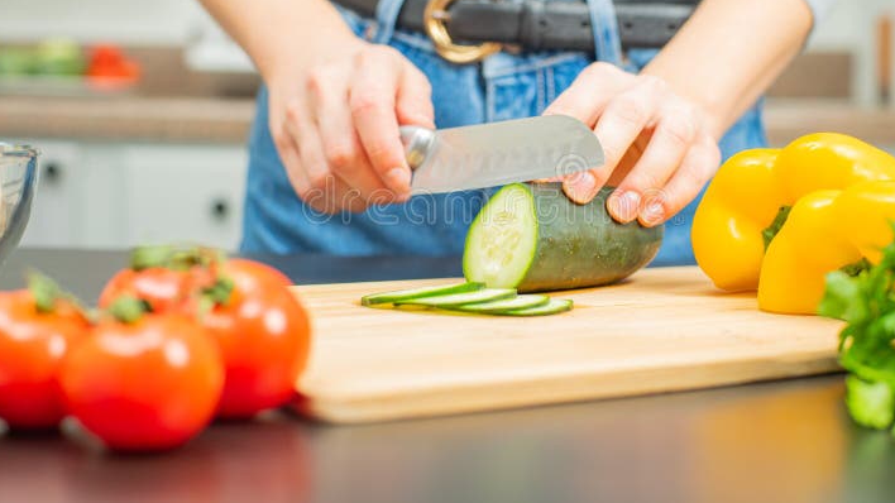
narrower than 2.8 centimeters, the cucumber seen at (553, 242)?
Answer:
Nope.
I'm about to grab the red tomato seen at (144, 382). How wide is it? Use centimeters.
Answer:
Roughly 6.9 centimeters.
6 centimeters of clearance, enough for the kitchen knife seen at (499, 153)?
Answer:
Yep.
farther from camera: the red tomato seen at (144, 382) or the cucumber seen at (553, 242)?
Answer:
Looks like the cucumber.
